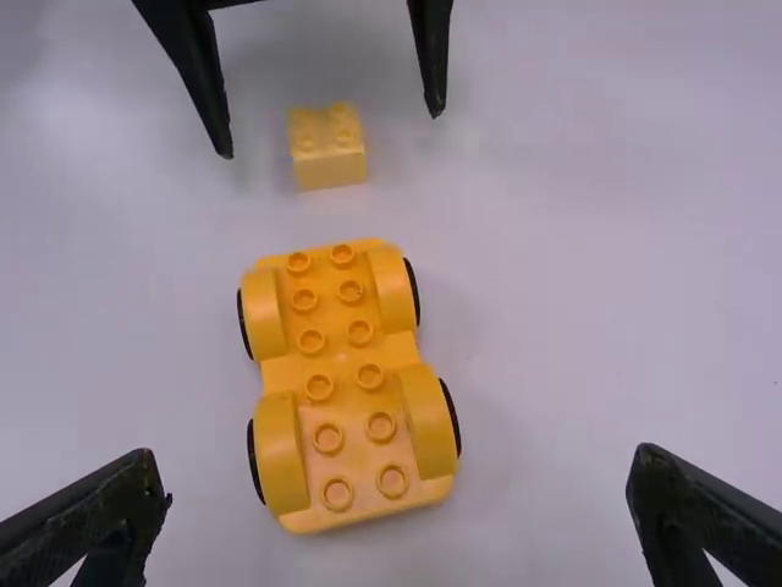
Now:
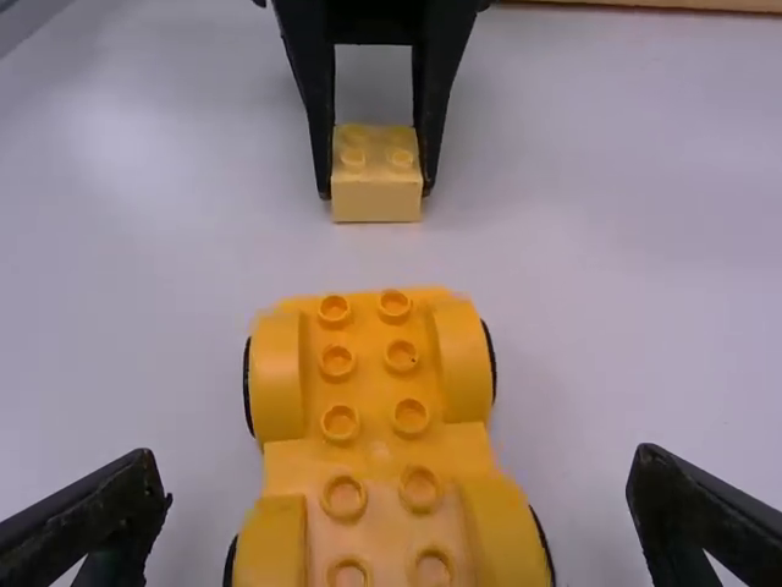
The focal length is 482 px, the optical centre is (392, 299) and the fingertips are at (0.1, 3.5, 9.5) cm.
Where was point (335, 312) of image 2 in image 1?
[299, 264]
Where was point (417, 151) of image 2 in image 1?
[358, 124]
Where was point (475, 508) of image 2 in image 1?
[402, 384]
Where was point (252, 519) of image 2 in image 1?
[260, 407]
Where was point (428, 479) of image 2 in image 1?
[375, 370]
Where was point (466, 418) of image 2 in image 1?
[398, 330]
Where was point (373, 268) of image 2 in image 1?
[329, 225]
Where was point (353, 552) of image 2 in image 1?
[328, 420]
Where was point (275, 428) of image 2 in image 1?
[266, 350]
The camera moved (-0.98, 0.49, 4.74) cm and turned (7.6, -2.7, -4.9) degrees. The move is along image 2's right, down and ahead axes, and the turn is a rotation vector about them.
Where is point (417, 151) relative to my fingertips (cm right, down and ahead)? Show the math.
Match in image 1: (358, 124)
Lens distortion: small
With the camera's turn undone = (358, 124) rotated by (-7.6, 2.7, 4.9) degrees = (393, 192)
Shift in y = 192 - 151 = 41 px
Pixels from centre = 192 - 299 = -107 px
Depth = (focal length * move down - pixels from centre * move ahead) / shift = (482 * 0.49 - (-107) * 4.74) / 41 = (236.18 - (-507.18)) / 41 = 743.36 / 41 = 18.1 cm
Right of the camera = (x - centre x) * depth / focal length = (417 - 392) * 18.1 / 482 = 0.9 cm
Down from the camera = (y - centre y) * depth / focal length = (151 - 299) * 18.1 / 482 = -5.6 cm
From the fingertips = (right, down, depth) - fingertips = (0.9, -5.6, 18.1) - (0.1, 3.5, 9.5) = (0.8, -9.1, 8.6) cm
Between the fingers? no
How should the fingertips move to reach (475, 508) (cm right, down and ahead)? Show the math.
Match in image 1: (402, 384)
Lens distortion: small
With the camera's turn undone = (402, 384) rotated by (-7.6, 2.7, 4.9) degrees = (415, 454)
Shift in x = 415 - 475 = -60 px
Pixels from centre = 415 - 392 = 23 px
Depth = (focal length * move right - pixels from centre * move ahead) / shift = (482 * (-0.98) - 23 * 4.74) / (-60) = (-472.36 - 109.02) / (-60) = -581.38 / (-60) = 9.7 cm
Right of the camera = (x - centre x) * depth / focal length = (475 - 392) * 9.7 / 482 = 1.7 cm
Down from the camera = (y - centre y) * depth / focal length = (508 - 299) * 9.7 / 482 = 4.2 cm
From the fingertips = (right, down, depth) - fingertips = (1.7, 4.2, 9.7) - (0.1, 3.5, 9.5) = (1.6, 0.7, 0.2) cm
Between the fingers? yes
